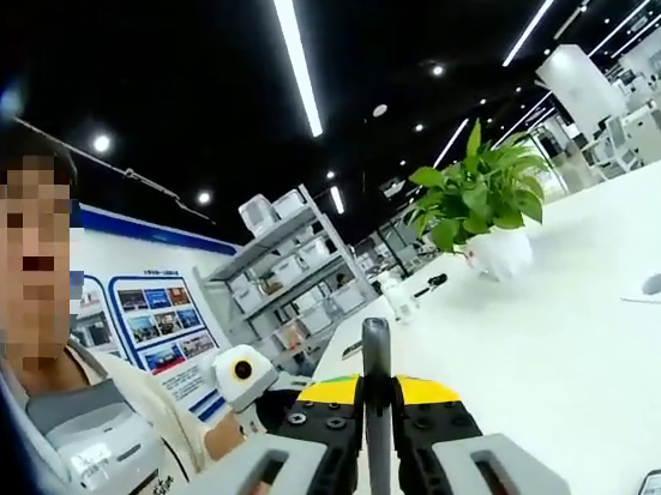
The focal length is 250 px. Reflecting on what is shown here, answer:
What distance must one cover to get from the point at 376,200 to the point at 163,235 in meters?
4.138

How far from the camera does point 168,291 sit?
6.288ft

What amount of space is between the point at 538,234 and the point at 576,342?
0.581 meters

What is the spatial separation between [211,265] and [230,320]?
77.6 centimetres

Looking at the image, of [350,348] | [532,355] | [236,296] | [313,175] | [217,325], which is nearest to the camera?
[532,355]

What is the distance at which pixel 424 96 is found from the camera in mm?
3416

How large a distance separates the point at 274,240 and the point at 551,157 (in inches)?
219.60

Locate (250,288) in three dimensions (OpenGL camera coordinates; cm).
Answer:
(-87.6, -42.3, -260.7)

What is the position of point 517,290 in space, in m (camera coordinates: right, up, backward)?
(0.363, -0.081, -0.390)

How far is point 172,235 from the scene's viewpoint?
95.42 inches

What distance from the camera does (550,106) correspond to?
3410 millimetres

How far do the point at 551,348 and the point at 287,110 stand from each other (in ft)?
10.116

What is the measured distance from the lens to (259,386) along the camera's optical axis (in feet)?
0.874

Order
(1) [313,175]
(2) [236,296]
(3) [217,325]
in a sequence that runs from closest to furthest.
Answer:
1. (3) [217,325]
2. (2) [236,296]
3. (1) [313,175]

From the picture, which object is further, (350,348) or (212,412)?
(212,412)

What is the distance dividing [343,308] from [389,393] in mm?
2389

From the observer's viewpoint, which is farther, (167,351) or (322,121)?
(322,121)

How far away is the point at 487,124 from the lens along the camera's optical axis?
4.745m

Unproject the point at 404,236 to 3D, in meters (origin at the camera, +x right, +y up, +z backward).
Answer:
(1.816, 0.276, -6.004)

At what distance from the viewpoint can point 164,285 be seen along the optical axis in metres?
1.911

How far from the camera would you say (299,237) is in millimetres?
3983

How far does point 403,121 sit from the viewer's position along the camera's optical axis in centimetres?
390.5

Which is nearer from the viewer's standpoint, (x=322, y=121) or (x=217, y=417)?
(x=217, y=417)
